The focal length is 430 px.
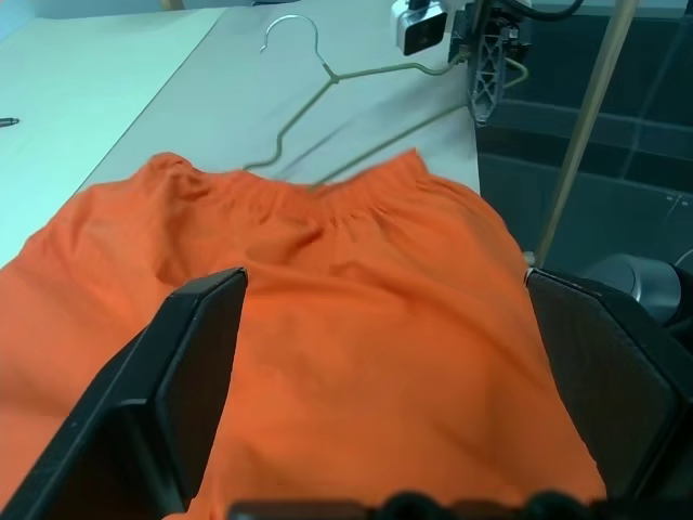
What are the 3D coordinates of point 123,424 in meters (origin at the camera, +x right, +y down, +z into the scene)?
(-0.031, 0.023, 0.060)

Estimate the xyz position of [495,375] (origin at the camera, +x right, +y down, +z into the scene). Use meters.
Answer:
(0.086, 0.065, 0.240)

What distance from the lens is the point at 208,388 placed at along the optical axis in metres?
0.076

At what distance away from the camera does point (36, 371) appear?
0.279 meters

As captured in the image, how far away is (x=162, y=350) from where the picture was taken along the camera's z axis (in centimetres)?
6.7

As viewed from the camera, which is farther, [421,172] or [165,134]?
[165,134]

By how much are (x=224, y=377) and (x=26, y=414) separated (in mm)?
255

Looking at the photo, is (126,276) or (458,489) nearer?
(458,489)

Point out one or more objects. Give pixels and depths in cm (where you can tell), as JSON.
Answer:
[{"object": "orange cloth", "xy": [326, 346], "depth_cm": 25.9}, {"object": "hanger", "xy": [326, 91]}]

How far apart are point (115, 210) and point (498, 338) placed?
308 millimetres

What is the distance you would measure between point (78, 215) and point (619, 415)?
0.398 meters

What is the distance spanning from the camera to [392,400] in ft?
0.774

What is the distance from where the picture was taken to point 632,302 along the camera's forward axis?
0.253 feet

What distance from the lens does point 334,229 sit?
32.2 cm

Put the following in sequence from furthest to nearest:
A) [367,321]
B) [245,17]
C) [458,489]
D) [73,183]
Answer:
[245,17], [73,183], [367,321], [458,489]

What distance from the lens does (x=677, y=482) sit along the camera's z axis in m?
0.061

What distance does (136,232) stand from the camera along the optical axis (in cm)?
32.5

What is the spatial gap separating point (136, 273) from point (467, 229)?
23.6 cm
